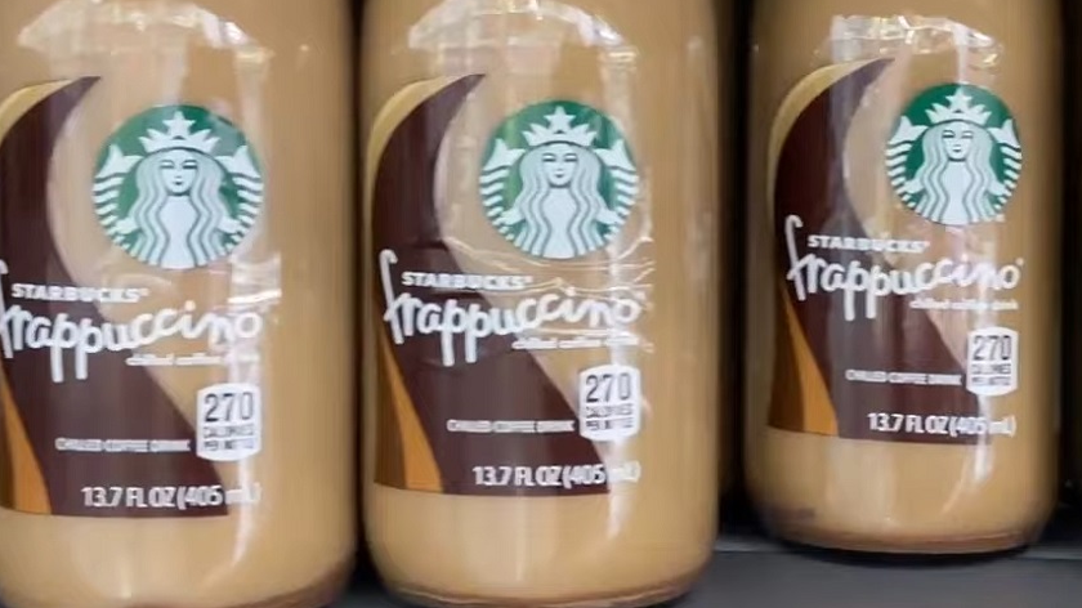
what is distance of the green circular logo @ x=177, y=187 to the camera
[1] 49.4cm
[2] 22.9cm
Answer:
1
camera to pixel x=26, y=41 distance pls
[1] 50.1cm
[2] 87.3cm
[3] 152.1cm
Answer:
1
Camera-to-starbucks frappuccino bottle @ x=164, y=128 range?
[1] 49.3cm
[2] 25.6cm
[3] 95.0cm
[4] 13.3cm
Answer:
1
Q: distance between the green circular logo @ x=177, y=187 and the starbucks frappuccino bottle @ x=164, y=128?
[1] 1.0cm
[2] 2.2cm
Answer:
1
Pixel x=229, y=352 — depth?
[1] 15.9cm
[2] 49.8cm
[3] 28.1cm
Answer:
2
Give me the range from the camera to pixel x=684, y=360.
[1] 51.8cm
[2] 28.0cm
Answer:
1
depth of pixel x=533, y=66
[1] 103.4cm
[2] 50.0cm
Answer:
2
